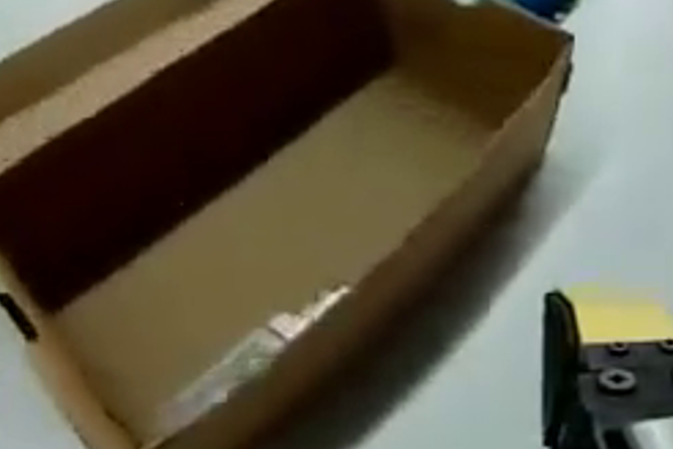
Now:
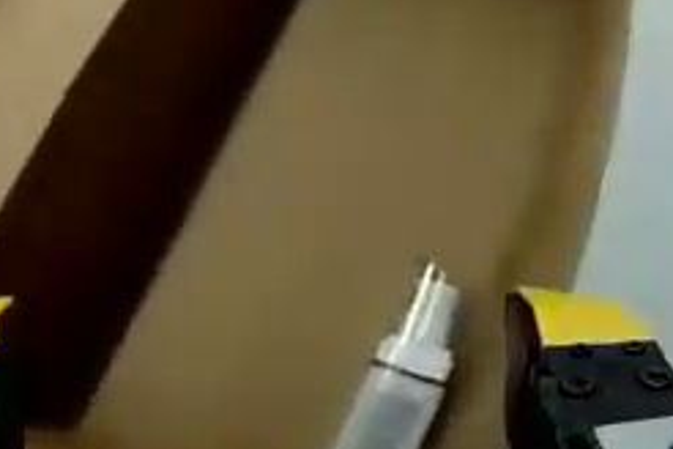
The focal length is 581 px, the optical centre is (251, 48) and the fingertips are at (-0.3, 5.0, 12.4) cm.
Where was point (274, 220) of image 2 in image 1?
[246, 227]
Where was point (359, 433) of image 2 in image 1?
[227, 365]
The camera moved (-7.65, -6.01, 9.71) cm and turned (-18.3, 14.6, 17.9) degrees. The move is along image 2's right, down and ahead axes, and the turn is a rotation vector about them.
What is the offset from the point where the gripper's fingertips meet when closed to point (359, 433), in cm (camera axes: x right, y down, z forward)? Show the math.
In image 1: (227, 365)
Lens distortion: too large to triangulate
Estimated depth ≈ 16.0 cm
Right of the camera ≈ 3.6 cm
Down from the camera ≈ 12.8 cm
Offset = (right, down, depth) − fingertips = (3.6, 12.8, 16.0) − (-0.3, 5.0, 12.4) = (3.9, 7.8, 3.6) cm
Between the fingers? no
